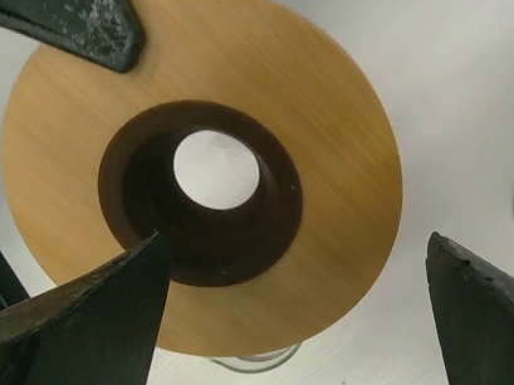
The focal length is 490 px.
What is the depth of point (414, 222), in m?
0.432
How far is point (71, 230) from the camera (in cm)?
14.8
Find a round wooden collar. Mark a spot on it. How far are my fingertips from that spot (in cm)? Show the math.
Where the fingertips would meet: pixel (299, 246), depth ≈ 14.9 cm
Round wooden collar: pixel (268, 269), depth ≈ 15.1 cm
Ahead = object depth − fingertip depth = 15.1 − 14.9 = 0.2 cm
Right of the fingertips ≈ -1.0 cm
Down from the fingertips ≈ 0.8 cm
Total distance = √(ahead² + right² + down²) = √(0.2² + (-1.0)² + 0.8²) = 1.3 cm
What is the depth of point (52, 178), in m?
0.142
